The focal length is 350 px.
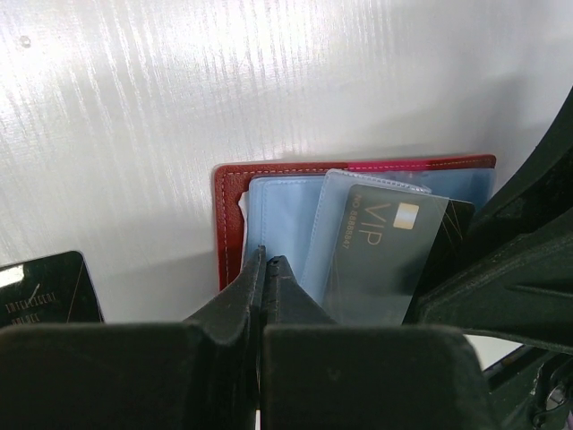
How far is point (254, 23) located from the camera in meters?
0.131

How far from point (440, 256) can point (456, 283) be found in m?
0.017

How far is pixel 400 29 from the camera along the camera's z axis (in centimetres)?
15.9

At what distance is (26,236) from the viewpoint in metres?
0.118

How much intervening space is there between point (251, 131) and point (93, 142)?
57mm

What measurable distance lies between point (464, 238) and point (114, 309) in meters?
0.148

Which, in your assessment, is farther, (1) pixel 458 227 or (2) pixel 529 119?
(2) pixel 529 119

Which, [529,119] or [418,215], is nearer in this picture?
[418,215]

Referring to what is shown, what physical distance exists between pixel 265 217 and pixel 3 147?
3.61 inches

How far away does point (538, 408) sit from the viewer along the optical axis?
33.1 cm

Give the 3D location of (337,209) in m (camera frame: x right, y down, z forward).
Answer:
(0.021, -0.004, 0.151)

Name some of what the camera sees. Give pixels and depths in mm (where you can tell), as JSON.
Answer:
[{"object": "card holder", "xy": [231, 215], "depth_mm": 147}, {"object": "clear sleeve", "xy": [336, 205]}, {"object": "dark VIP card", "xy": [394, 246], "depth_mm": 149}, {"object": "black card", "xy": [45, 291], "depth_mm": 125}]

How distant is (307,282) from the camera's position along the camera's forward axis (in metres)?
0.164

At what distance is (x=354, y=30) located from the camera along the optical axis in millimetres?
150

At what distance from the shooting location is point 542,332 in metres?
0.135

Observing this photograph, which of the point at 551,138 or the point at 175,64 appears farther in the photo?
the point at 551,138

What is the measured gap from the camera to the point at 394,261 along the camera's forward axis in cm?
15.1

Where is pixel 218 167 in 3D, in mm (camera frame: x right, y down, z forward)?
(-28, -21, 140)
